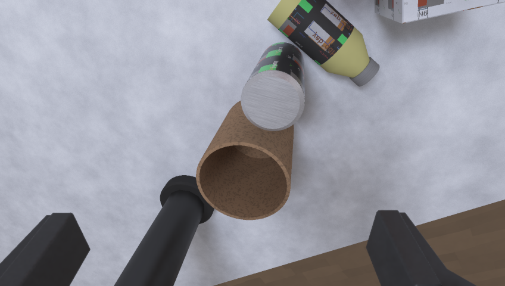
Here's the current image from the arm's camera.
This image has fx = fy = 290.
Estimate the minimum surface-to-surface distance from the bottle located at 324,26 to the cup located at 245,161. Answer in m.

0.072

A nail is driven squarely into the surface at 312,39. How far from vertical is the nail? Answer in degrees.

17

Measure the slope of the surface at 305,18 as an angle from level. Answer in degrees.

4

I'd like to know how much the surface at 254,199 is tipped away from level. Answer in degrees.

90

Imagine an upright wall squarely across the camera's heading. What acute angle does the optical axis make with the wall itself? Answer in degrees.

30

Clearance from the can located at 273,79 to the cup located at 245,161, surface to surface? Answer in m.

0.020

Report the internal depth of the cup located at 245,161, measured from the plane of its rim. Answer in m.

0.122

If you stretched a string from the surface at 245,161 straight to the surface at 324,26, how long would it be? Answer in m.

0.203

